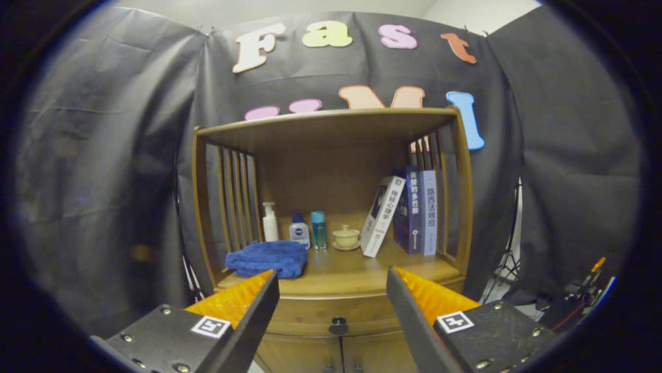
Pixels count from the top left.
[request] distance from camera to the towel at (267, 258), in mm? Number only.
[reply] 440
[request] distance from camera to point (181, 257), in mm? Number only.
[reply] 688
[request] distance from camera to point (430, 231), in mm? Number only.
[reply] 500
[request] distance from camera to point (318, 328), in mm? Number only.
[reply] 356
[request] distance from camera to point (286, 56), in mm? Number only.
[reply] 774
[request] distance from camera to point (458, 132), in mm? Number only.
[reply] 386
